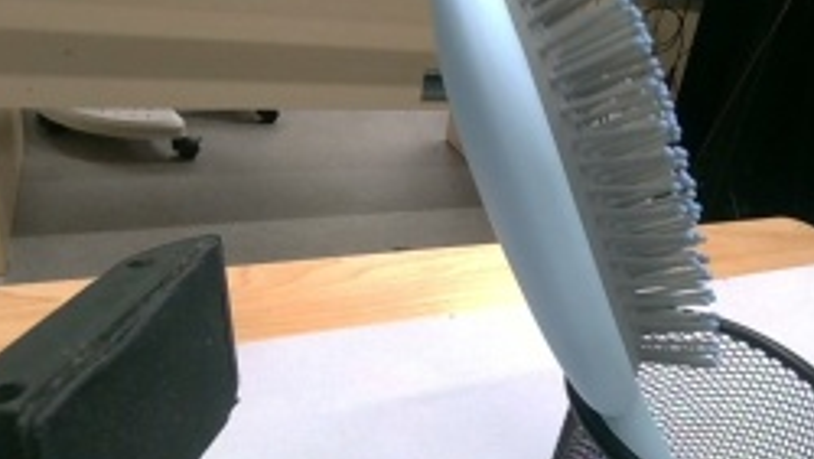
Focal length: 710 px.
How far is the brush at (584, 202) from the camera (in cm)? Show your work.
Physical size ≈ 3.8 cm
Opposite edges: (495, 229), (685, 172)
Size in pixels = √((685 − 495)² + (229 − 172)²) = 198 px
Distance from the camera = focal length × physical size ÷ size in pixels = 710 × 3.8 ÷ 198 = 13.6 cm
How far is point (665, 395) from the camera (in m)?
0.24
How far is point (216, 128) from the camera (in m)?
1.95
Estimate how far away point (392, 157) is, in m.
2.00
